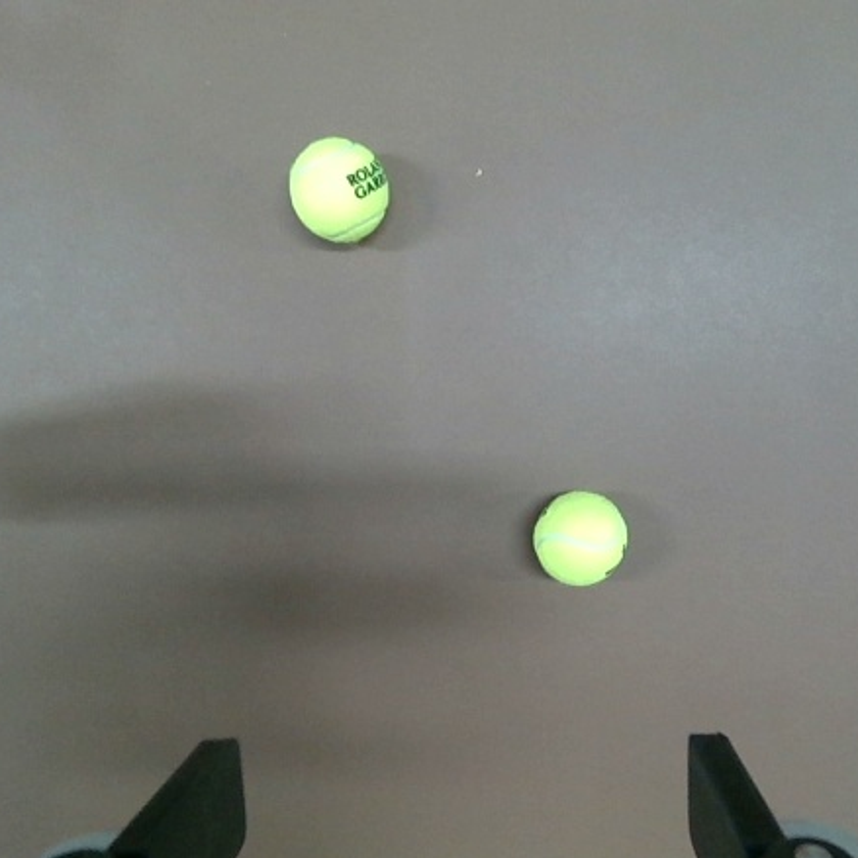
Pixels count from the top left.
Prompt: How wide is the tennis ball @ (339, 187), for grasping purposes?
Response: 6.5 cm

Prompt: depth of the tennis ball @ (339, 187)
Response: 50.1 cm

